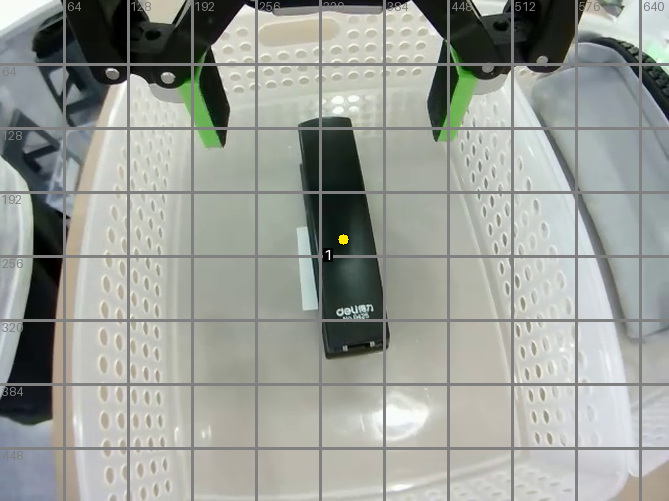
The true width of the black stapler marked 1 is 3 centimetres.
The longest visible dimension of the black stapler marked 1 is 12 centimetres.
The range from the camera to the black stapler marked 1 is 17 centimetres.
